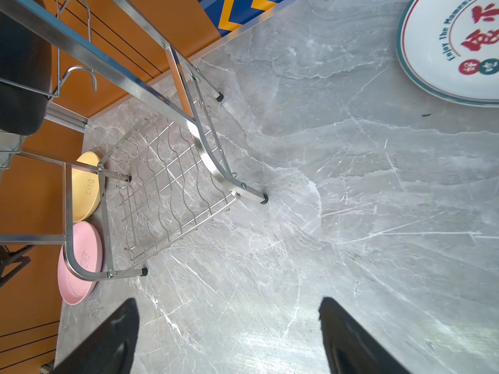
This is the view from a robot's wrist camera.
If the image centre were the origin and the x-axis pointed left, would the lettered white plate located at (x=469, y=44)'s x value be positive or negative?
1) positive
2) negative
2
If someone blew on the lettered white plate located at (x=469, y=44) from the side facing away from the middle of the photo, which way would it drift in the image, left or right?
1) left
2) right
1
